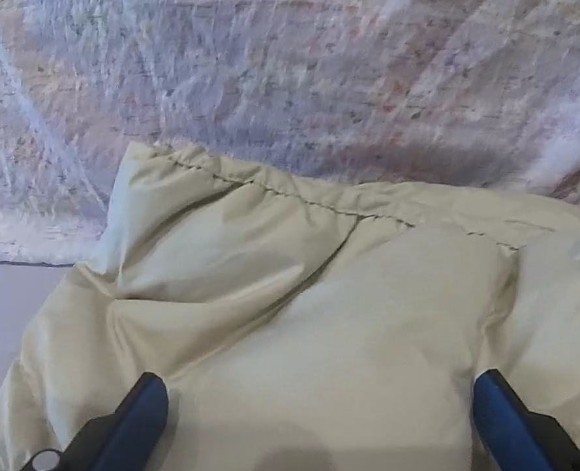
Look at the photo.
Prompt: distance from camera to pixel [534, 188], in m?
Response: I'd estimate 0.202 metres.

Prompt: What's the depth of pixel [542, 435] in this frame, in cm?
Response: About 7.0 centimetres from the camera.

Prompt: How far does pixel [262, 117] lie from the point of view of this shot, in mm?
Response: 203 millimetres, roughly.

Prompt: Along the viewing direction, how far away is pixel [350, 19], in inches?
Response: Roughly 6.6 inches.

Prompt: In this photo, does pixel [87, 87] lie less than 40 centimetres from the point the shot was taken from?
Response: yes

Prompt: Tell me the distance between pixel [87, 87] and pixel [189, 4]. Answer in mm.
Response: It's about 83 millimetres.

